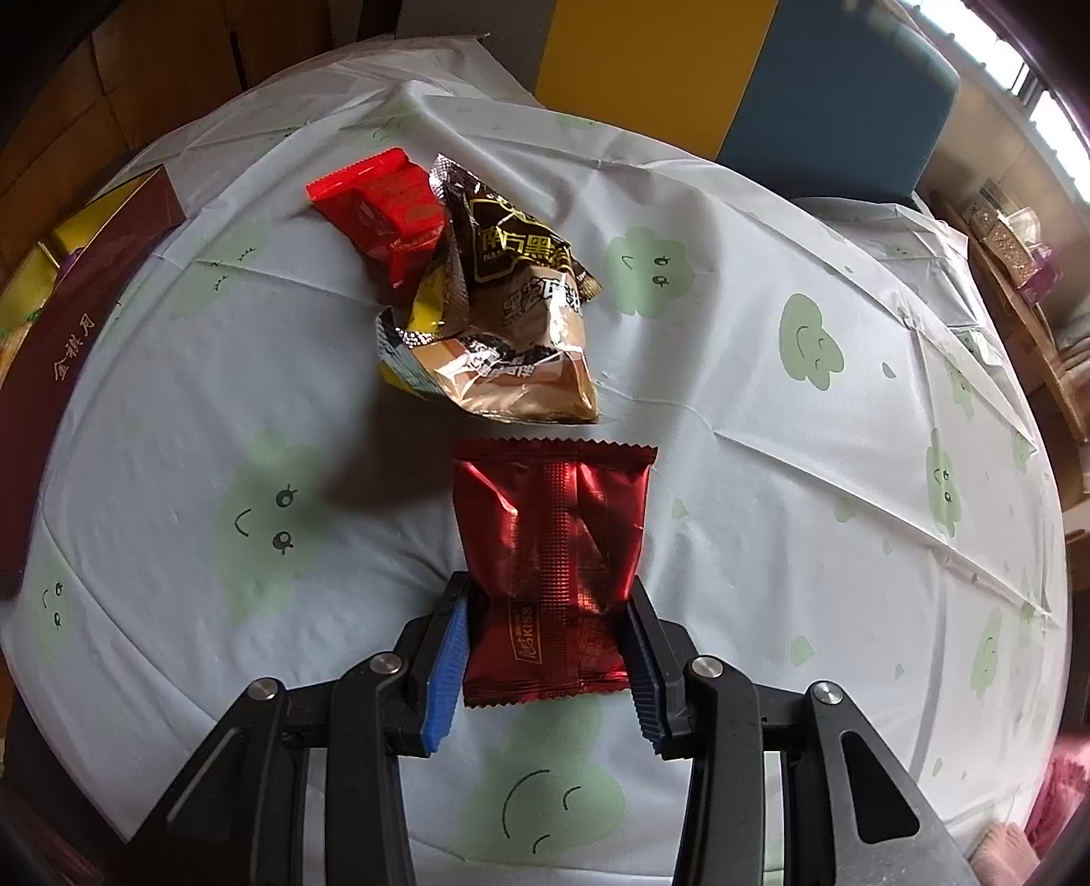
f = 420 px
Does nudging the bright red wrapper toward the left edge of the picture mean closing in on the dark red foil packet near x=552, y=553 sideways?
no
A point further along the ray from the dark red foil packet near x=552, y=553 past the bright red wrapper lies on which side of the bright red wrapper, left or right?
left
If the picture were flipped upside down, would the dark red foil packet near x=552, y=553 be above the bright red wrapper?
yes
